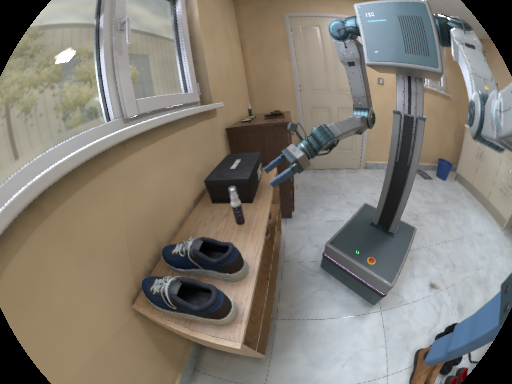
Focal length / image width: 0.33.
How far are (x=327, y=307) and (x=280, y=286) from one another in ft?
1.02

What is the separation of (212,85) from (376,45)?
92.0cm

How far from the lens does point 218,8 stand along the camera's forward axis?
2.638ft

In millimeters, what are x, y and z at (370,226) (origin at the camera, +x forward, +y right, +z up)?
(836, 684, -206)

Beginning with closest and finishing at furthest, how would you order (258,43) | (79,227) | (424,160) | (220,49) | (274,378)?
(79,227) → (274,378) → (220,49) → (258,43) → (424,160)

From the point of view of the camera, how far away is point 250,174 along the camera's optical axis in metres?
0.67

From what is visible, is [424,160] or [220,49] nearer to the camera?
[220,49]

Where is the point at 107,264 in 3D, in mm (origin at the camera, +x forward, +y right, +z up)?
(293, -389, -190)

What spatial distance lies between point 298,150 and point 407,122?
0.56 metres

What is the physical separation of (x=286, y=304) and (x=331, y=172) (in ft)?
5.61

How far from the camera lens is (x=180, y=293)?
1.151 feet

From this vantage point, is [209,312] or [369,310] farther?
[369,310]

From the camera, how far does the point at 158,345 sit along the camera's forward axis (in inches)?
14.38

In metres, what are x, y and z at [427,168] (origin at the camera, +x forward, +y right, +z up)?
(1.674, 2.720, 0.373)

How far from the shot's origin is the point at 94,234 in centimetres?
27.1

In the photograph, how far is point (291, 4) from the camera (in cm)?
103.7

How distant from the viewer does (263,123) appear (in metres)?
1.03

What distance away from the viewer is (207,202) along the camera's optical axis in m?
0.76

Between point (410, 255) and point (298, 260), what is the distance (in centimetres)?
87.3

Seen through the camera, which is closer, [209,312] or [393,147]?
[209,312]

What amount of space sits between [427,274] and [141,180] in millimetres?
1652

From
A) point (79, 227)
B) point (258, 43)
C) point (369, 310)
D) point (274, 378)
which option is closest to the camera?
point (79, 227)

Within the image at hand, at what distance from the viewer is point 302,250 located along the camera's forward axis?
1.11 m
